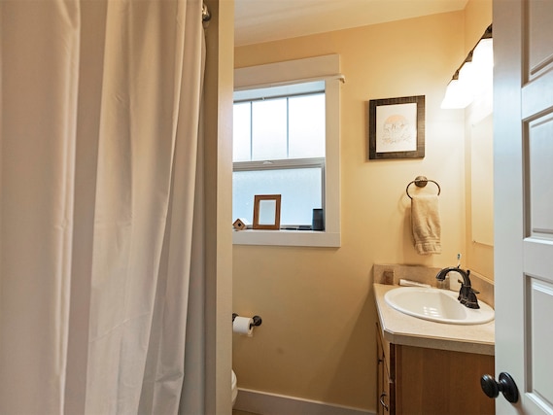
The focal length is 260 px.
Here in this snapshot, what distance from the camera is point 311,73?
1741 millimetres

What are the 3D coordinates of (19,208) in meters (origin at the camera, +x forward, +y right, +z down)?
(0.45, -0.44, 0.00)

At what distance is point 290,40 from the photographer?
1822 millimetres

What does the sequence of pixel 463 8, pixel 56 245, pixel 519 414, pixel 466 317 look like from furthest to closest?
1. pixel 463 8
2. pixel 466 317
3. pixel 519 414
4. pixel 56 245

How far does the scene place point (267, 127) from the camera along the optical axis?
78.2 inches

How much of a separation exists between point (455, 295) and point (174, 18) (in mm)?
1659

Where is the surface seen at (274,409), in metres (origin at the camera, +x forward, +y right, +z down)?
(1.74, -0.01, 1.36)

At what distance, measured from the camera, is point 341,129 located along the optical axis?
170 centimetres

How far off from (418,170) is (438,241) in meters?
0.43

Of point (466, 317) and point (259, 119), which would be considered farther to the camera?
point (259, 119)

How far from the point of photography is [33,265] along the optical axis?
0.45 metres

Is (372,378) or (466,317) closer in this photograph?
(466,317)

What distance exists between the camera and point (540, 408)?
1.82ft

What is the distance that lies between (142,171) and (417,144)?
1527 mm

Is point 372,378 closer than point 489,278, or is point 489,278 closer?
point 489,278

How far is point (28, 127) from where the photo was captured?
1.49 ft

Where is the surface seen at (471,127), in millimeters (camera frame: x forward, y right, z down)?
(1407, 1071, -437)

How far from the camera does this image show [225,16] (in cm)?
88

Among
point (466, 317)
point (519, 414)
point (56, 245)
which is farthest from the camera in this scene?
point (466, 317)

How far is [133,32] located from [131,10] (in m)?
0.05

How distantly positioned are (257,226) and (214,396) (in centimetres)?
117

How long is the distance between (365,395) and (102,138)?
1.91m

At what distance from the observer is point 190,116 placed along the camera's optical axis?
0.77 m
